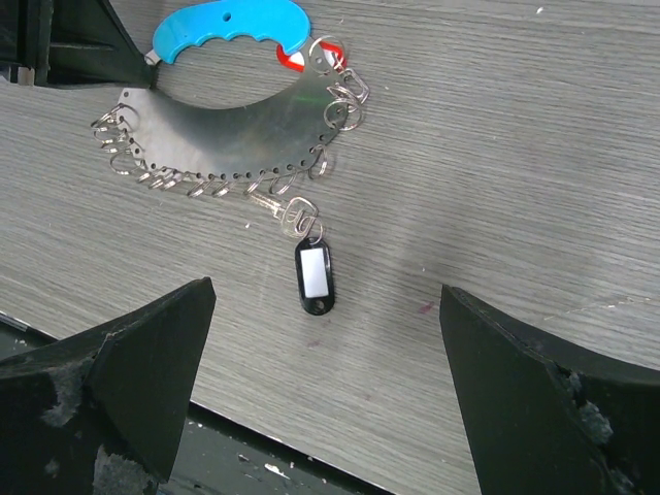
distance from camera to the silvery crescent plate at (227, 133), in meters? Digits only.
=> 0.269
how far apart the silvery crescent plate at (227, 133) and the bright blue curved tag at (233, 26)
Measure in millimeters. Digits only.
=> 71
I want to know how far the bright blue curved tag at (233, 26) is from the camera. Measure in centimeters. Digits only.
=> 26.5
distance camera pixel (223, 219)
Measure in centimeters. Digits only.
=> 27.1
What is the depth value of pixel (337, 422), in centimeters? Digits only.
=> 24.8
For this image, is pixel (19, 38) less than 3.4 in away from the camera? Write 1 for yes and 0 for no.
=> 0
